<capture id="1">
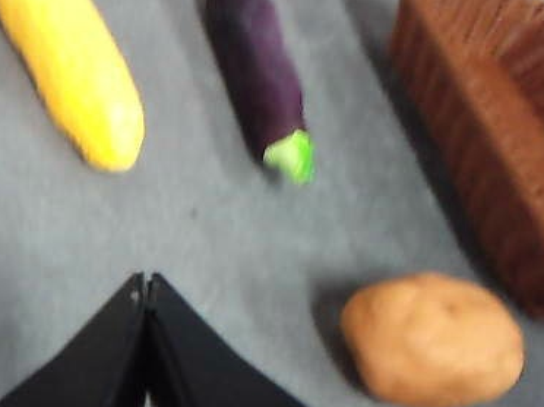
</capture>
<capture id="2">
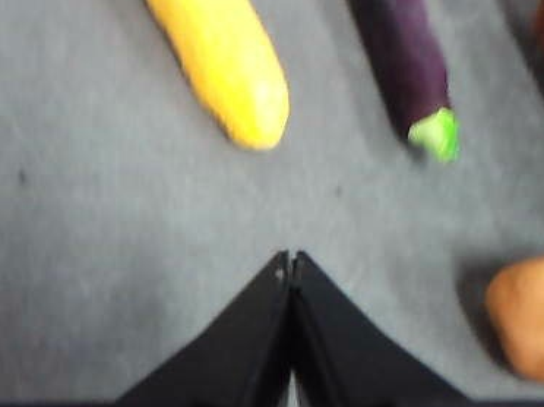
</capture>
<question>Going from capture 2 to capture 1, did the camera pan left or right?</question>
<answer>right</answer>
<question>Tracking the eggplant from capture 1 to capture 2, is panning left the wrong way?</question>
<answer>yes</answer>
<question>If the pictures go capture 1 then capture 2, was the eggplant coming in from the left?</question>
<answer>yes</answer>
